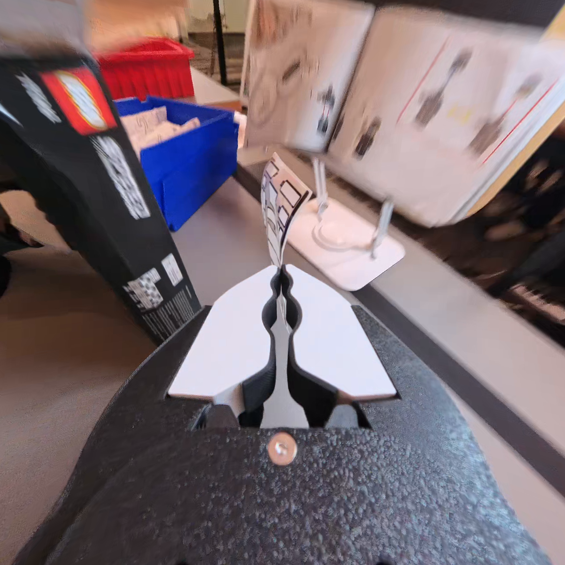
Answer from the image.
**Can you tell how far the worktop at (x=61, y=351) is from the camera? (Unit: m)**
The depth is 0.293 m.

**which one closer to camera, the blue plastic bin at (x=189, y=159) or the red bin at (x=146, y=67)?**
The nearer one is the blue plastic bin.

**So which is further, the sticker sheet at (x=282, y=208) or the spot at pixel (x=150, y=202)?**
It's the spot at pixel (x=150, y=202).

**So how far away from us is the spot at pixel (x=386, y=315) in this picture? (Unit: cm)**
Somewhere near 35.9 cm.

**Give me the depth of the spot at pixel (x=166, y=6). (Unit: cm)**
Depth: 12.6 cm.

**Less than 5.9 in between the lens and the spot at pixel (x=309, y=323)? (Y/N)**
Y

